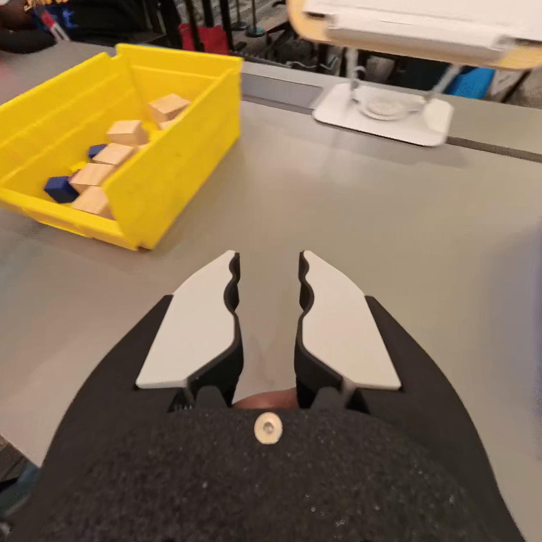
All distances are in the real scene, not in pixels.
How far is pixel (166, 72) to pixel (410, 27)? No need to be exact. 34 cm.
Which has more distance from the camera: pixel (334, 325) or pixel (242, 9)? Pixel (242, 9).
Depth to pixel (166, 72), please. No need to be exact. 36 cm.
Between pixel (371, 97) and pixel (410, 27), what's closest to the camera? Pixel (410, 27).
